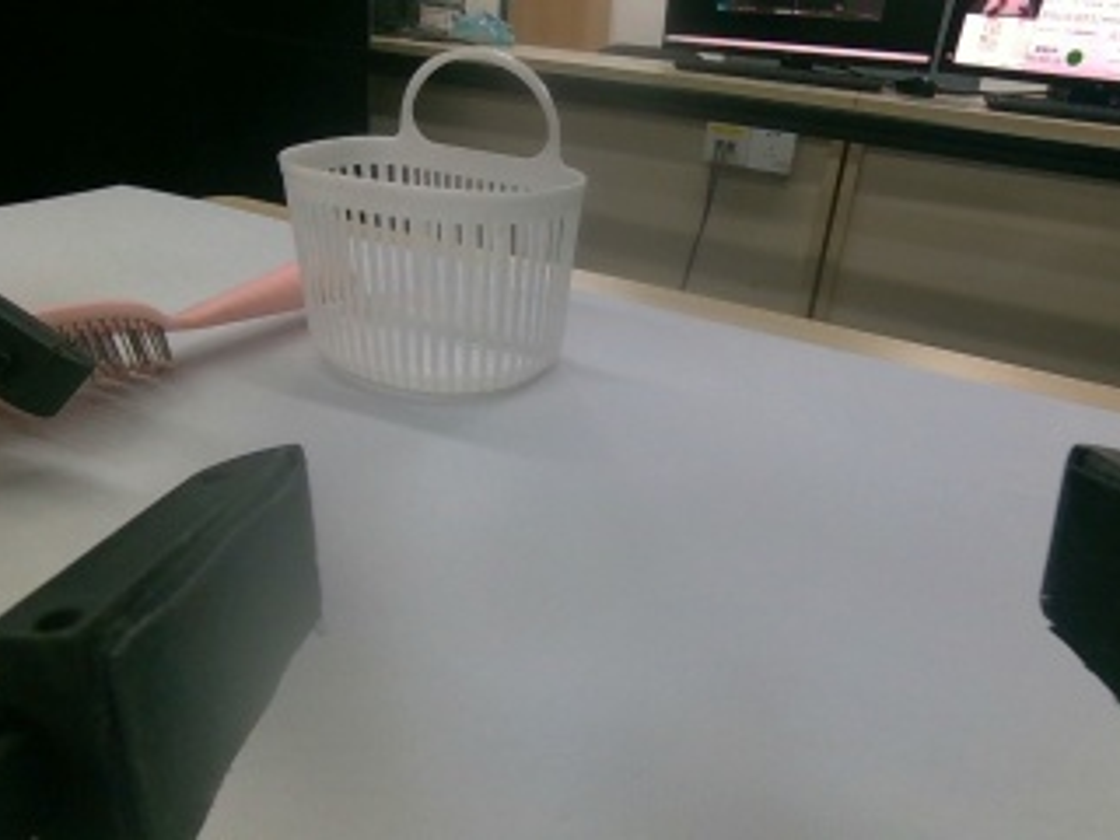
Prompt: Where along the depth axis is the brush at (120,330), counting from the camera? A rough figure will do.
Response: I'd estimate 0.32 m.

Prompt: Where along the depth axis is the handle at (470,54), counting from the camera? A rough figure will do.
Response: I'd estimate 0.36 m.

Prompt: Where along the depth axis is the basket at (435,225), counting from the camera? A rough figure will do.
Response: I'd estimate 0.30 m.

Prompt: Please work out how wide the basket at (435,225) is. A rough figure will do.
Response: Best guess: 0.12 m.

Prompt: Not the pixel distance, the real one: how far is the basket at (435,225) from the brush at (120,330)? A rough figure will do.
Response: That's roughly 0.14 m.

